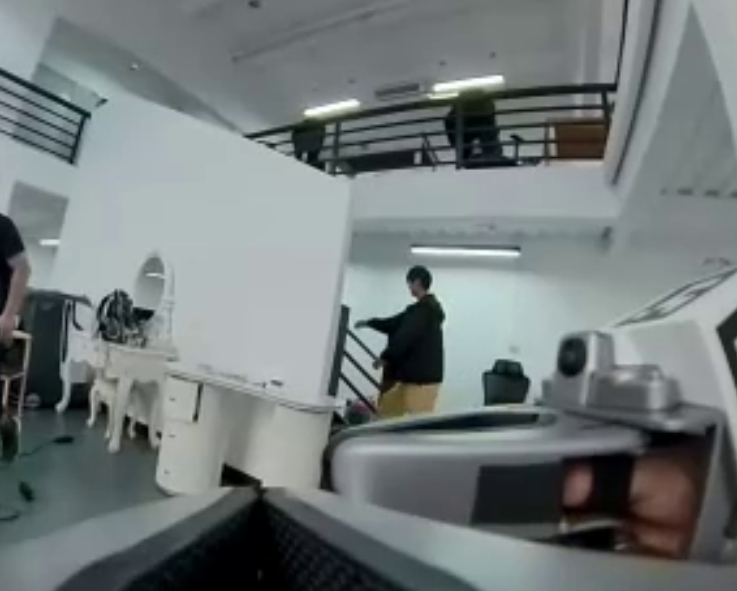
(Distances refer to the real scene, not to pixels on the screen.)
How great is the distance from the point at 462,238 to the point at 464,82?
384.8 cm

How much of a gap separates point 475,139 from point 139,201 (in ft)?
11.493

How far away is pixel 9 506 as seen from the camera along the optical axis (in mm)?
1197

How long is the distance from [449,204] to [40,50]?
5532 millimetres

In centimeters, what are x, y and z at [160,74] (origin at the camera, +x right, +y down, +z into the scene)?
(-324.7, -375.3, 533.6)

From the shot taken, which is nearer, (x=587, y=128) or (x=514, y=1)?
(x=587, y=128)

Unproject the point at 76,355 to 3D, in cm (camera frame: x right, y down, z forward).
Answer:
(-244.6, 53.4, 271.1)

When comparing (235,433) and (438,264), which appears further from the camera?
(438,264)

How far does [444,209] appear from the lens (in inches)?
160.09

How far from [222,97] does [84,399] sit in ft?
19.721

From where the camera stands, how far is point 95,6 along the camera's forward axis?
13.136 feet

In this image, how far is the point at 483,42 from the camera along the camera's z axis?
20.014 feet

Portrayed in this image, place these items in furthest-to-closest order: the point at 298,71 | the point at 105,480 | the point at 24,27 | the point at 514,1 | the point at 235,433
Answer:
1. the point at 298,71
2. the point at 514,1
3. the point at 24,27
4. the point at 235,433
5. the point at 105,480

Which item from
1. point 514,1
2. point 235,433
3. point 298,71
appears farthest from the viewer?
point 298,71

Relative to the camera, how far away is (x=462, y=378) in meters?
4.643

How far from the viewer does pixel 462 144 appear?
403.5 cm

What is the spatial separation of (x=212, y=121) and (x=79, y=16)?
310.4 cm

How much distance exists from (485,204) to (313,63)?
5.005 meters

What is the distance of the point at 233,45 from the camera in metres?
6.308

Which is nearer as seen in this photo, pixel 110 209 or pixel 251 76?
pixel 110 209

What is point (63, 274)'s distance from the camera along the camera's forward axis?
3.628 m

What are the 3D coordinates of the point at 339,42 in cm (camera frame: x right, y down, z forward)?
(-30.5, -444.9, 629.3)

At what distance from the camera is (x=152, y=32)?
16.290 ft
